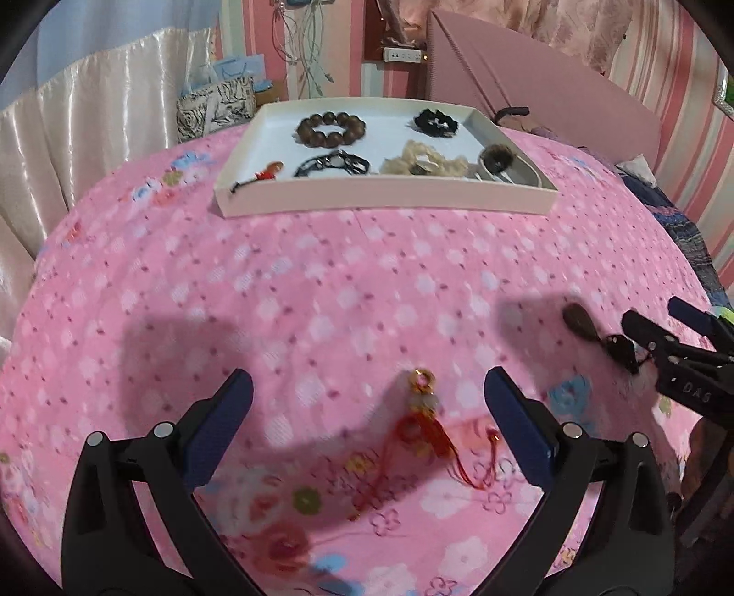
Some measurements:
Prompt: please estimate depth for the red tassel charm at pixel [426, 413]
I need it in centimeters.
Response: Estimated at 13.7 centimeters.

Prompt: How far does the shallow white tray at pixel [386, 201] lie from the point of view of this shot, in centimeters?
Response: It's about 23.2 centimeters away.

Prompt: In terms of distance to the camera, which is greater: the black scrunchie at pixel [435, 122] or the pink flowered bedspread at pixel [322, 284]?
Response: I'd go with the black scrunchie.

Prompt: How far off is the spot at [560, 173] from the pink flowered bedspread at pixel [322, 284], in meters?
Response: approx 0.372 meters

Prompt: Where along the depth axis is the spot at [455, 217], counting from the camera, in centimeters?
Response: It's about 23.8 centimeters away.

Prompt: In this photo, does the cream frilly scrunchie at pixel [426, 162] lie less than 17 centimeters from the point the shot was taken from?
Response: no

